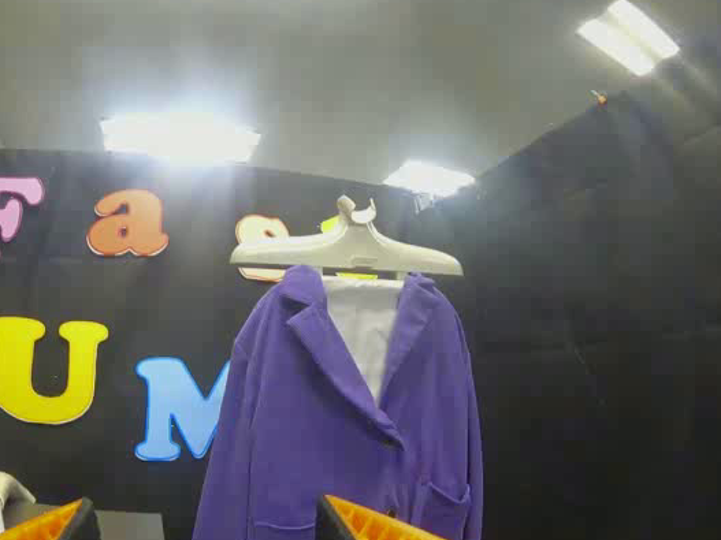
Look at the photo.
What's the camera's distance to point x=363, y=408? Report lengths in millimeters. 556 mm.
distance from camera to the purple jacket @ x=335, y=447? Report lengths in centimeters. 54.9 cm.
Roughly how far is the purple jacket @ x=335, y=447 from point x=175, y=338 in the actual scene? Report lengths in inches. 26.5 in.
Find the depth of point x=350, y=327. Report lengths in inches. 25.3 in.
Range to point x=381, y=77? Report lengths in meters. 2.706 m.
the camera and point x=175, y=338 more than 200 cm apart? No.
